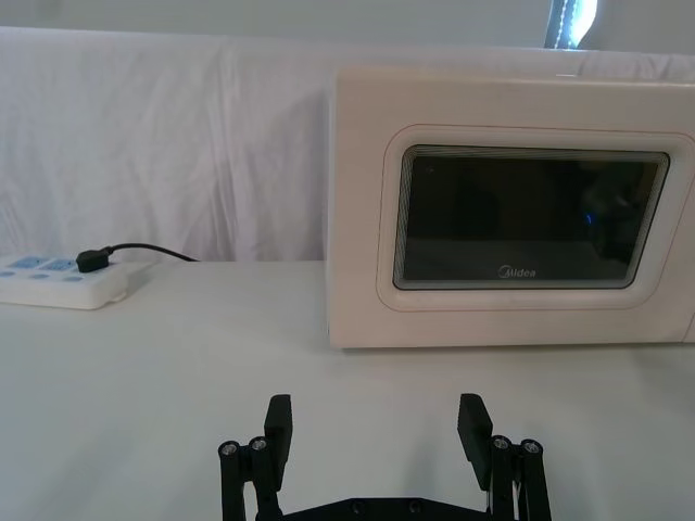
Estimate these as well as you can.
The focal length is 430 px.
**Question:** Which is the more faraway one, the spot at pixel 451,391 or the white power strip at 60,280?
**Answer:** the white power strip at 60,280

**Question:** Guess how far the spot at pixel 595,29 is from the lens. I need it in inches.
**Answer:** 32.7 inches

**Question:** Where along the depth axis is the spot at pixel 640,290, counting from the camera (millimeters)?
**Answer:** 401 millimeters

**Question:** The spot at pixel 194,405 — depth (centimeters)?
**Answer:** 33.6 centimeters

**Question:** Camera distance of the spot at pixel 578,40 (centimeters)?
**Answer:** 83.7 centimeters

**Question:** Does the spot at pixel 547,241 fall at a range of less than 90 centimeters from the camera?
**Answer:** yes

